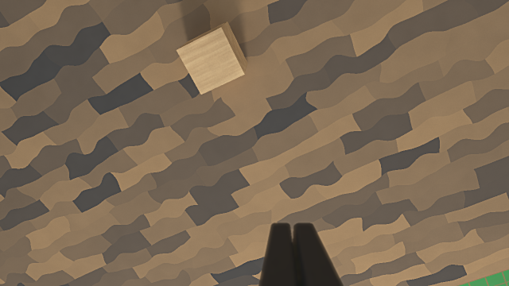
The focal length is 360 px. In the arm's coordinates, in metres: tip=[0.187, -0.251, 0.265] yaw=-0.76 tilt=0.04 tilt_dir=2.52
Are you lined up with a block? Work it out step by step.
Block: pixel (213, 58)
Where the gripper would land: (279, 67)
Gap right in the picture ≈ -0.051 m
Gap up in the picture ≈ 0.015 m
Picture right, in the arm's axes = (cos(yaw), sin(yaw)) = (cos(-0.76), sin(-0.76)) = (0.725, -0.689)
Picture up, in the arm's axes = (-sin(yaw), cos(yaw)) = (0.689, 0.725)
Move = gap right · picture right + gap up · picture up = -0.051 · (0.725, -0.689) + 0.015 · (0.689, 0.725) = (-0.027, 0.046) m
New position = tip + move = (0.187, -0.251) + (-0.027, 0.046) = (0.160, -0.205) m
Distance to move = √((-0.027)² + 0.046²) = 0.053 m
Lined up (within 0.02 m)? 0.053 ≥ 0.02, so no
